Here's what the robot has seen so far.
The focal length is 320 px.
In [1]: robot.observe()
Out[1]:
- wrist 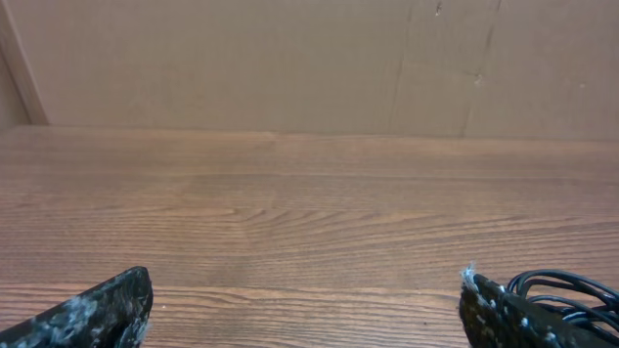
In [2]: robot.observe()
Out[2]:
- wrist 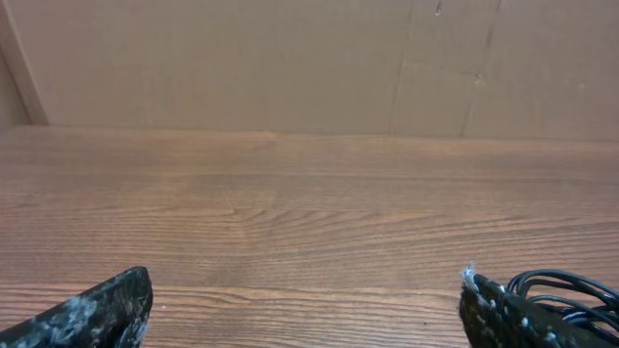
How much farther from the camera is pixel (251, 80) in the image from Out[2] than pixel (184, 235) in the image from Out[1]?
0.218 m
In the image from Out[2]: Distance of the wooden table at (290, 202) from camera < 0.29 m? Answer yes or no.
no
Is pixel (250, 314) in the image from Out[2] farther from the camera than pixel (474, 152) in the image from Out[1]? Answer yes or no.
no
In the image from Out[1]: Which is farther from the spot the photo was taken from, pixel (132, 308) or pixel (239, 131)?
pixel (239, 131)
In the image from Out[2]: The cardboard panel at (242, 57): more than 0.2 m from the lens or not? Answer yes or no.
yes
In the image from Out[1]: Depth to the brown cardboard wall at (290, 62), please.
~0.561 m
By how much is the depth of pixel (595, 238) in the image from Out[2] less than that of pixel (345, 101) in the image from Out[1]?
0.225 m
